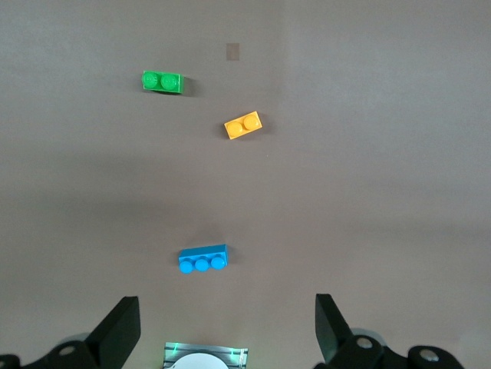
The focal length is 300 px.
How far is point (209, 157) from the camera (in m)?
0.587
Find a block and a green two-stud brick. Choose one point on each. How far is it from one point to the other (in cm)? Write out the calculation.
Block: at (248, 123), depth ≈ 52.5 cm
Green two-stud brick: at (156, 81), depth ≈ 50.0 cm
Gap in the image plane ≈ 16.9 cm
Depth gap = 52.5 - 50.0 = 2.5 cm
Distance = √(gap in the image plane² + depth gap²) = √(16.9² + 2.5²) = 17.1 cm
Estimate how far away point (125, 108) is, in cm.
56.0
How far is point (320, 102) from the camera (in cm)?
56.7
